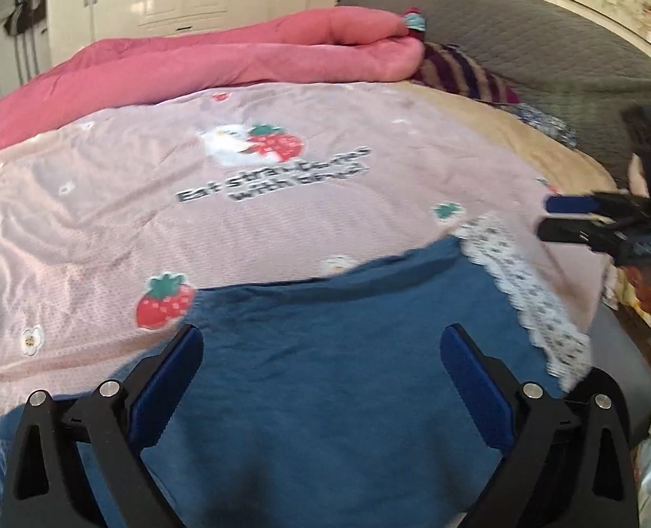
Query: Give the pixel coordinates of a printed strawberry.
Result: (164,300)
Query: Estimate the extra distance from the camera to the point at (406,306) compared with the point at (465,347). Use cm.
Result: 12.4 cm.
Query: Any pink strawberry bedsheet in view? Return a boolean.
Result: True
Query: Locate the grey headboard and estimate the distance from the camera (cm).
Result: (536,54), 76.3 cm
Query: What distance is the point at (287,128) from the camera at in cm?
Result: 42.7 cm.
